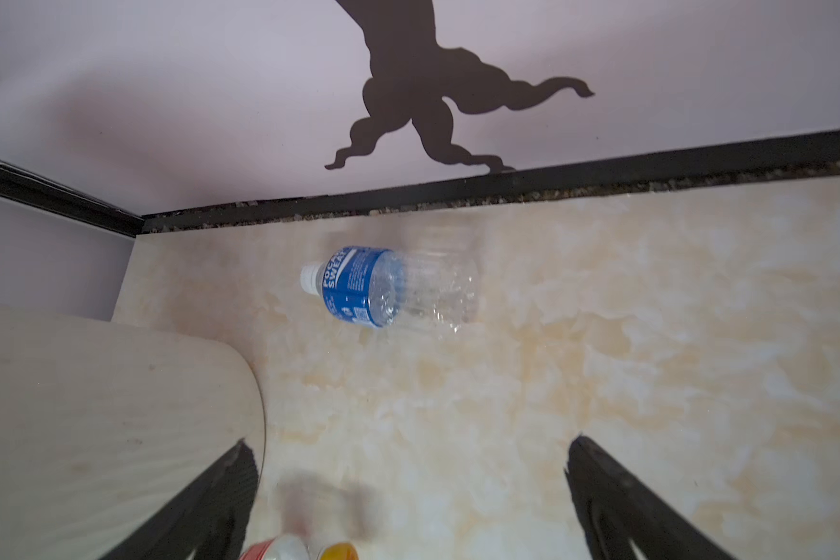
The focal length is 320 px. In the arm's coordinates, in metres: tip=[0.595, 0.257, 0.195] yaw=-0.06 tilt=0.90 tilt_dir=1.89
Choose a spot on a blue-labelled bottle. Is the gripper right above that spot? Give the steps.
Blue-labelled bottle: at (380, 288)
Going straight down, the gripper lands at: (505, 420)
Error right in the image ≈ -0.080 m
Error up in the image ≈ 0.093 m
Image right, in the arm's axes = (cos(yaw), sin(yaw)) = (cos(-0.06), sin(-0.06)) = (0.998, -0.060)
Image up, in the arm's axes = (-sin(yaw), cos(yaw)) = (0.060, 0.998)
Move = error right * image right + error up * image up = -0.080 * (0.998, -0.060) + 0.093 * (0.060, 0.998) = (-0.074, 0.098) m
Target = tip + move = (0.595, 0.257) + (-0.074, 0.098) = (0.521, 0.355) m
Length of the move = sqrt((-0.074)^2 + 0.098^2) = 0.123 m
Lined up (within 0.02 m)? 0.123 >= 0.02, so no
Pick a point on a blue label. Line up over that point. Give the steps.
Blue label: at (348, 270)
Going straight down, the gripper lands at: (505, 420)
Error right in the image ≈ -0.102 m
Error up in the image ≈ 0.106 m
Image right, in the arm's axes = (cos(yaw), sin(yaw)) = (cos(-0.06), sin(-0.06)) = (0.998, -0.060)
Image up, in the arm's axes = (-sin(yaw), cos(yaw)) = (0.060, 0.998)
Move = error right * image right + error up * image up = -0.102 * (0.998, -0.060) + 0.106 * (0.060, 0.998) = (-0.095, 0.112) m
Target = tip + move = (0.595, 0.257) + (-0.095, 0.112) = (0.500, 0.369) m
Length of the move = sqrt((-0.095)^2 + 0.112^2) = 0.147 m
Lined up to begin with (within 0.02 m)? 0.147 >= 0.02, so no
